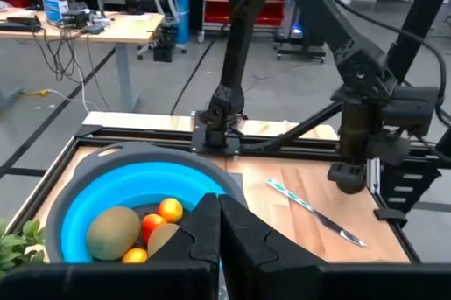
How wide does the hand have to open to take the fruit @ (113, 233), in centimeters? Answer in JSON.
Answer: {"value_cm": 6.3}
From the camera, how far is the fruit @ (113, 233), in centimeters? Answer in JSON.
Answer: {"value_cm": 30.1}
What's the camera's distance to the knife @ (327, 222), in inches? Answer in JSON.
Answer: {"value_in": 22.9}
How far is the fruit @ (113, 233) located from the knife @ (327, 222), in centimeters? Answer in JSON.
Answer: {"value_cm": 46.2}
